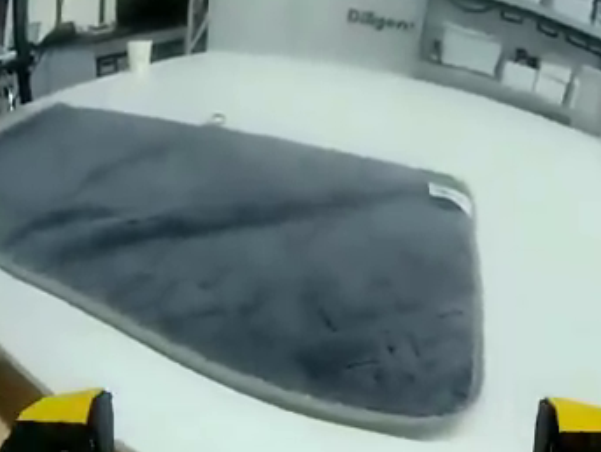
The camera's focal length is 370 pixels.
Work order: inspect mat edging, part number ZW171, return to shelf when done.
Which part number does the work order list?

The work order lists part number ZW171.

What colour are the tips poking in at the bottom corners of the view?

Yellow and black

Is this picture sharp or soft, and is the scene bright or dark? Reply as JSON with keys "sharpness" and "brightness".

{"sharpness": "soft", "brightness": "bright"}

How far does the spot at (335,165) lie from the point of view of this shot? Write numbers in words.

forty-one centimetres

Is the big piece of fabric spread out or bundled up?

It is spread out flat on the surface.

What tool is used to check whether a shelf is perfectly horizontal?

A spirit level

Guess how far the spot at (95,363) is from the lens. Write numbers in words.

eighteen centimetres

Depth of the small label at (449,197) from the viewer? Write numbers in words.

thirty-seven centimetres

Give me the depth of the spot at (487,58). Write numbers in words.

two hundred centimetres

